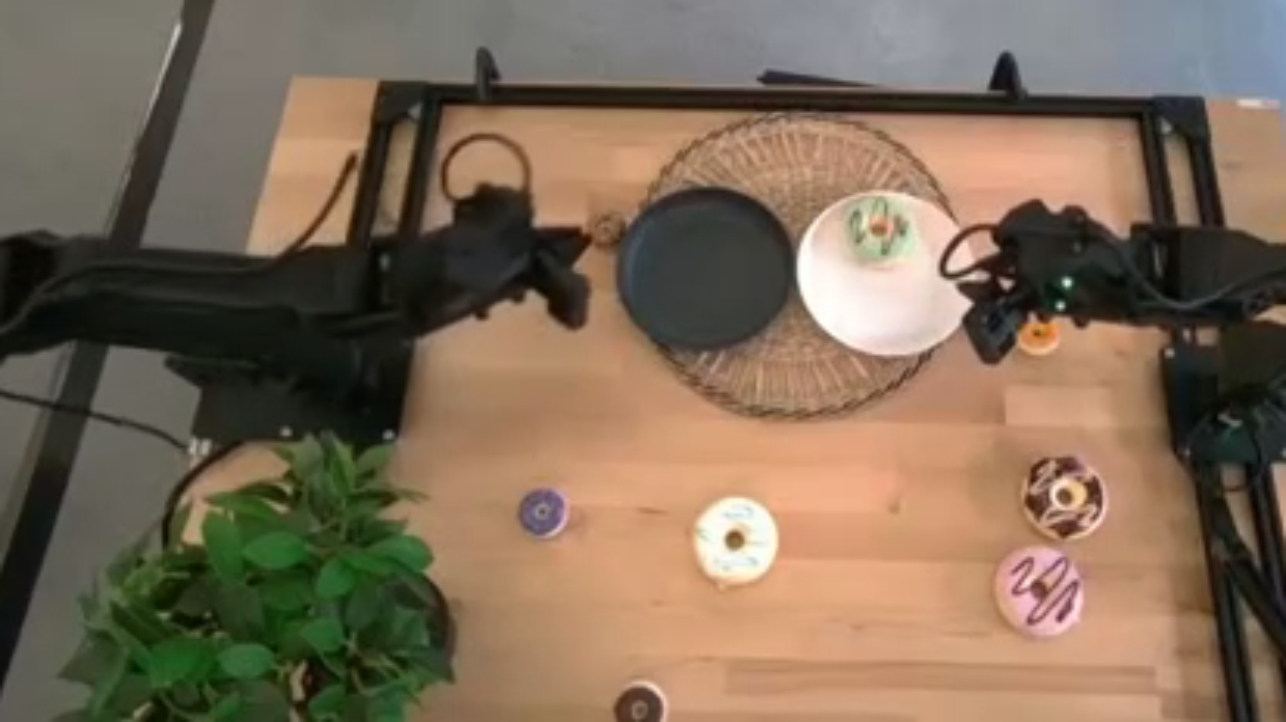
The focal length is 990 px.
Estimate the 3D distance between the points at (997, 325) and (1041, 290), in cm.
5.1
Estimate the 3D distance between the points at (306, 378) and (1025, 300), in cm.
66.7
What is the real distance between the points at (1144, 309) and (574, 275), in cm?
48.8
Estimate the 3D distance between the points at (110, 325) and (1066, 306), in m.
0.798
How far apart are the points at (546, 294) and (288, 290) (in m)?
0.215
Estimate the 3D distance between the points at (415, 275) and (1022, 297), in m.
0.535
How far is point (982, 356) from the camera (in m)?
0.905
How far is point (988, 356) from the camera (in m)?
0.898
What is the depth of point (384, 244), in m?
0.842
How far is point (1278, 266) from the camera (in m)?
0.762
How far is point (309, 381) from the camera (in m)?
0.920
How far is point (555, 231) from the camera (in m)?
0.985
